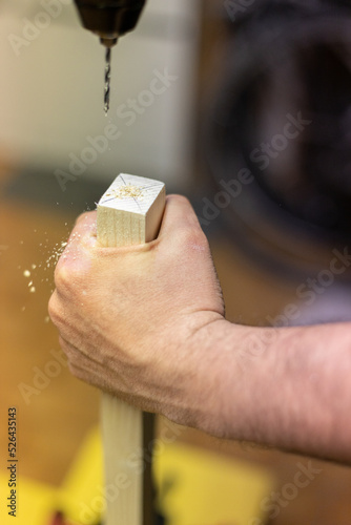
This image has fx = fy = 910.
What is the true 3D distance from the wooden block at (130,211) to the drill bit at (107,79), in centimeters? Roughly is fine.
7 cm
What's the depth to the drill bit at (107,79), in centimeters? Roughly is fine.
47 cm
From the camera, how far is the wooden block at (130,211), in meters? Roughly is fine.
0.48 m
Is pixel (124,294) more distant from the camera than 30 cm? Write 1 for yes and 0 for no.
1
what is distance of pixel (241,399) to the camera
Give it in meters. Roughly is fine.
0.45 m
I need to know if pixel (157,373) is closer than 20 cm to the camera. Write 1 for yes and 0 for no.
0
